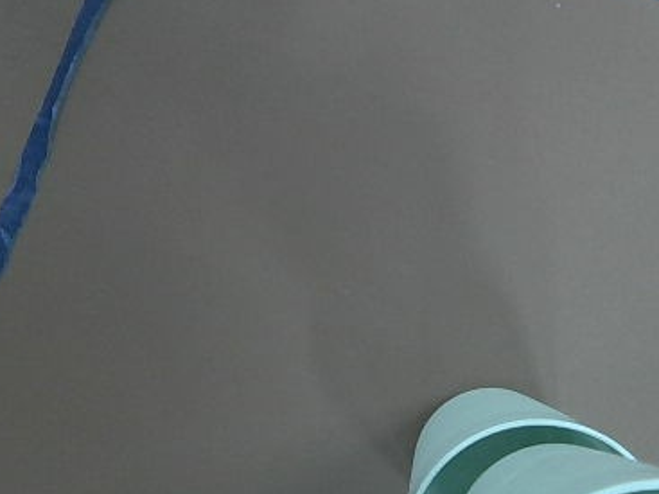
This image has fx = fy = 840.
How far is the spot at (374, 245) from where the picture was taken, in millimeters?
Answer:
The spot at (374, 245) sits about 308 mm away.
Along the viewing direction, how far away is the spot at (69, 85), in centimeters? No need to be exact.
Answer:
31 cm from the camera.
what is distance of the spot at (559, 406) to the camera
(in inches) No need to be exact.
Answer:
12 in, roughly.
